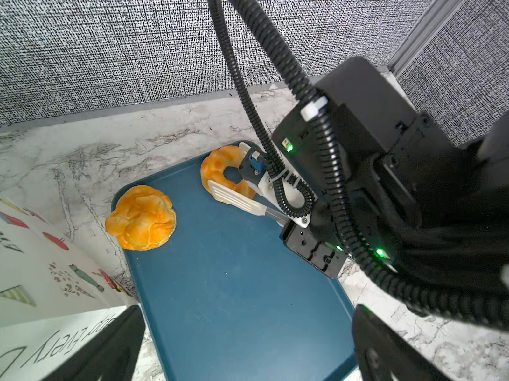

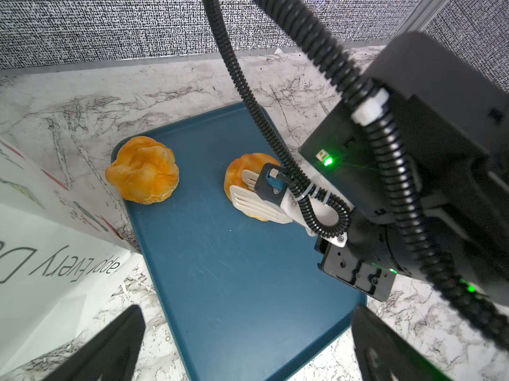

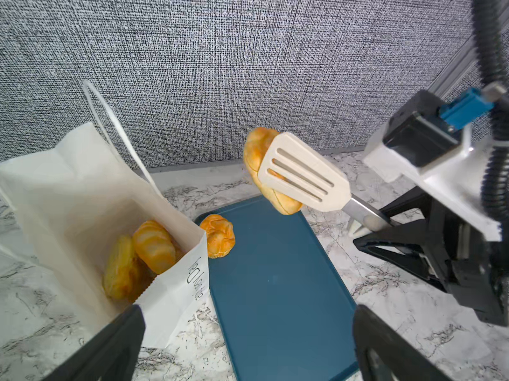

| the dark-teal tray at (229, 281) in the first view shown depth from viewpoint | 316 millimetres. |
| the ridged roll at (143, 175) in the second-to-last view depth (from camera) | 268 millimetres. |
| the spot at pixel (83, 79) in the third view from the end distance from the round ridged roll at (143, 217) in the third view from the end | 272 millimetres. |
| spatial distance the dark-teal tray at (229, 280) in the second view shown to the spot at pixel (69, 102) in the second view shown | 363 millimetres. |
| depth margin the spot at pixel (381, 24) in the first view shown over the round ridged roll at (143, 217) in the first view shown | 216 millimetres. |
